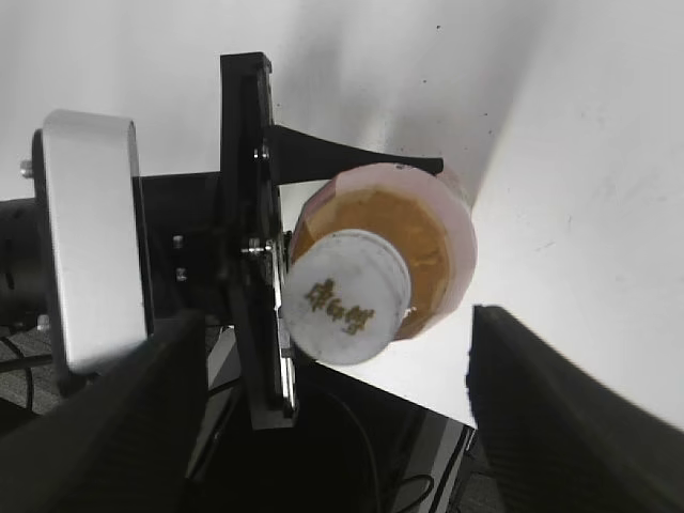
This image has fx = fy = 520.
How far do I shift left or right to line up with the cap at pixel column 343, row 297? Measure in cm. 0.1 cm to the right
